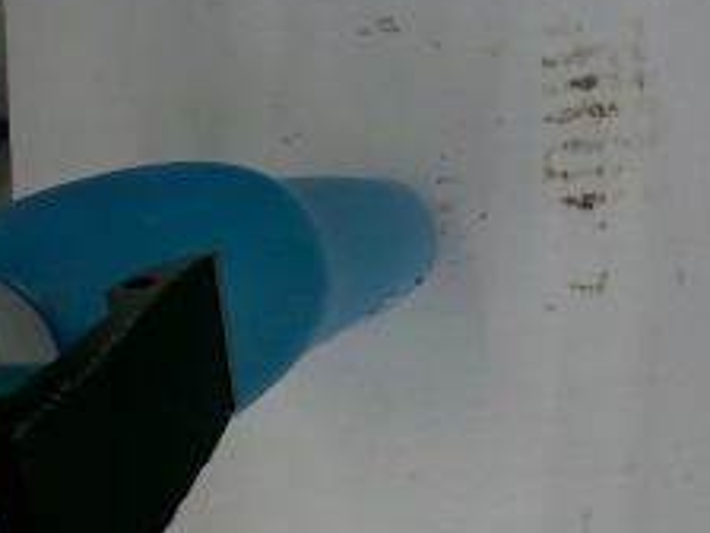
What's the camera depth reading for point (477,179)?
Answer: 26.6 centimeters
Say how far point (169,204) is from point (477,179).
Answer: 16.2 centimeters
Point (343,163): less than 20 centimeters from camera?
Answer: No
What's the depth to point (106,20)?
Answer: 30.1 centimeters
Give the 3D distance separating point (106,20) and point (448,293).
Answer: 18.0 centimeters
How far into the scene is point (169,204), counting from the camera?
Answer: 12.7 centimeters
